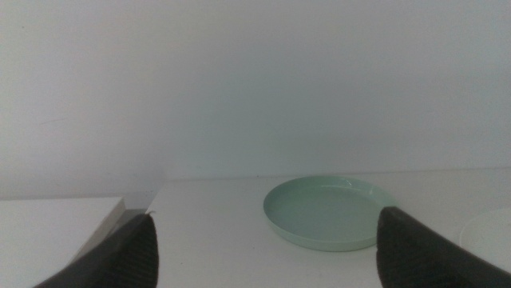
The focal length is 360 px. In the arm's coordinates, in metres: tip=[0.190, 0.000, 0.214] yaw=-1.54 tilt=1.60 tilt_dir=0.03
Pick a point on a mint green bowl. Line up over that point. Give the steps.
Mint green bowl: pixel (322, 208)
Going straight down, the gripper lands: below the image
Gap right in the image ≈ 0.085 m
Gap up in the image ≈ 0.361 m
Image right, in the arm's axes = (cos(yaw), sin(yaw)) = (cos(-1.54), sin(-1.54)) = (0.031, -1.000)
Image up, in the arm's axes = (-sin(yaw), cos(yaw)) = (1.000, 0.031)
Move = gap right * image right + gap up * image up = 0.085 * (0.031, -1.000) + 0.361 * (1.000, 0.031) = (0.364, -0.074) m
Target = tip + move = (0.190, 0.000) + (0.364, -0.074) = (0.554, -0.074) m
Length of the move = sqrt(0.364^2 + (-0.074)^2) = 0.371 m
Lined up to begin with (within 0.02 m)? 0.371 >= 0.02, so no
